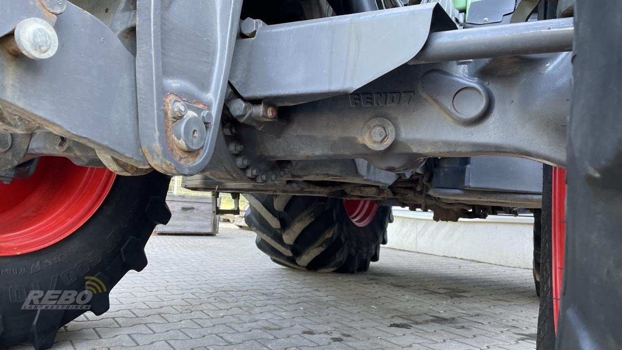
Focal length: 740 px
the spot at (92, 287) distance to camera: 2.7 m.
the spot at (292, 113)–the cylinder rod near (497, 42) distance: 0.7 m.
camera-nearest of the cylinder rod and the black rubber tire near (315, 233): The cylinder rod.
farther from viewpoint the spot at (292, 113) vs the spot at (210, 82): The spot at (292, 113).
depth of the spot at (464, 98): 1.8 m.
the spot at (92, 287)–the black rubber tire near (315, 233) distance: 2.0 m.
